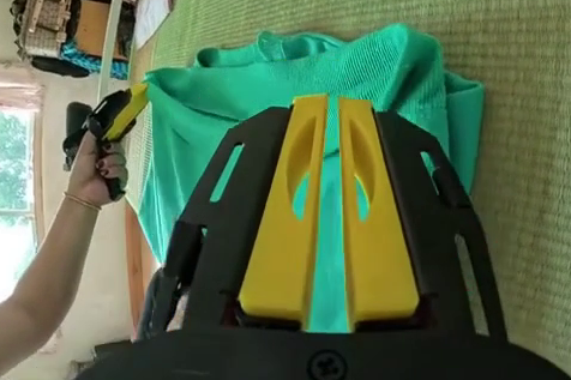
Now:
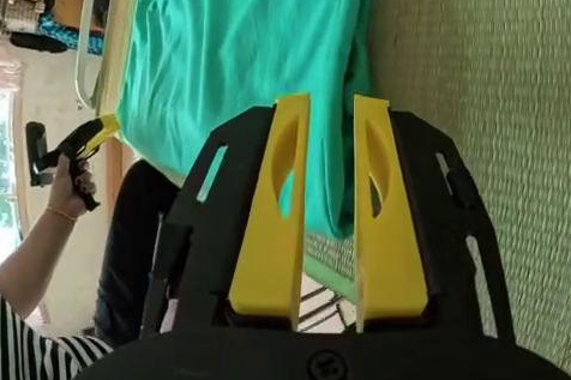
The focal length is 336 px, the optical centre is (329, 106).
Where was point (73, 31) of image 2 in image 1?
[96, 58]
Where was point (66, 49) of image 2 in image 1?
[88, 74]
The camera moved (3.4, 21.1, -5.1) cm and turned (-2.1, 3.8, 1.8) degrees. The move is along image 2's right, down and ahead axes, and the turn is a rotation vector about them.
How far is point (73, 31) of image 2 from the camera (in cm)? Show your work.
Same point in image 1: (96, 58)
Lens distortion: too large to triangulate
Depth ≈ 225.0 cm
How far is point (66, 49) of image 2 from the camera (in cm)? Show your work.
Same point in image 1: (88, 74)
Lens distortion: too large to triangulate
Depth ≈ 251.0 cm
